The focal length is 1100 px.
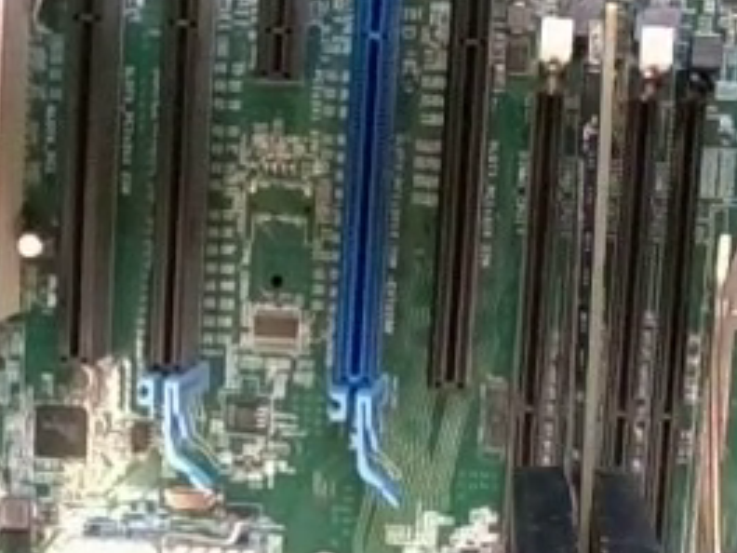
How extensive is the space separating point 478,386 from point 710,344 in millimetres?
52

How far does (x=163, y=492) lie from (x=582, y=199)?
115 mm

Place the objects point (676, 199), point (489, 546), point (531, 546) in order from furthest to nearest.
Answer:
1. point (489, 546)
2. point (676, 199)
3. point (531, 546)

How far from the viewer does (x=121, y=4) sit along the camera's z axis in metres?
0.24

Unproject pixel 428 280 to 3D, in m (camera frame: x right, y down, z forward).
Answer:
(0.014, 0.001, 0.244)

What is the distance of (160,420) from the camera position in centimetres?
24.7

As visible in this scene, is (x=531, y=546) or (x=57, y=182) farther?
(x=57, y=182)

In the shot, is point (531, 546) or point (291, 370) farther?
point (291, 370)

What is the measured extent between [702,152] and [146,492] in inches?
5.70

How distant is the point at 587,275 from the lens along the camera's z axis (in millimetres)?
237

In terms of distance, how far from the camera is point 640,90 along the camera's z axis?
22.8 centimetres

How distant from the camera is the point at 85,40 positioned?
233mm

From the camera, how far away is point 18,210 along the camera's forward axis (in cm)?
24.5

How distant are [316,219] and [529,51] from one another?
0.06 meters

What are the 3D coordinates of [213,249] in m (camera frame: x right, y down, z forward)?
(-0.034, -0.006, 0.248)

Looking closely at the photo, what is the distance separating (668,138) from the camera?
0.763 ft

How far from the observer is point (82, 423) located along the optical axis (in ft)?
0.84

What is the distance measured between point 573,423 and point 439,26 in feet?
0.30

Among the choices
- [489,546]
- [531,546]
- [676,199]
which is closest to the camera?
[531,546]

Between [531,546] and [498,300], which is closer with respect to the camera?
[531,546]

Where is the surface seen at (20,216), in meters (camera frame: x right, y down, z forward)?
(-0.075, -0.013, 0.247)

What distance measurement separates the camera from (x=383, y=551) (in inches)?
10.01
